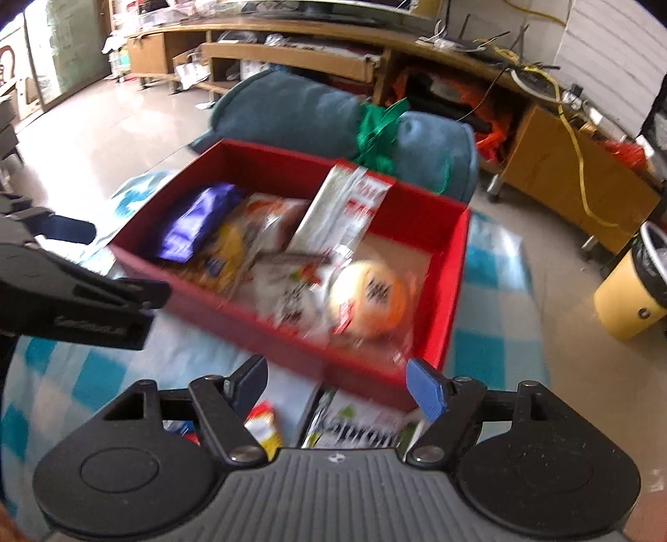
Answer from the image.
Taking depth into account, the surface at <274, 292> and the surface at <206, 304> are 6.9 cm apart.
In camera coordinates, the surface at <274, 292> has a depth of 25.4 cm.
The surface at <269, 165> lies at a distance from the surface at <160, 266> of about 15.7 cm.
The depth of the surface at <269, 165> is 31.2 cm.
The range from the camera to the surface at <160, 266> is 24.0 cm.
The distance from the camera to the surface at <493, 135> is 66.5 cm.
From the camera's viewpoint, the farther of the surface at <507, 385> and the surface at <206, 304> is the surface at <507, 385>.
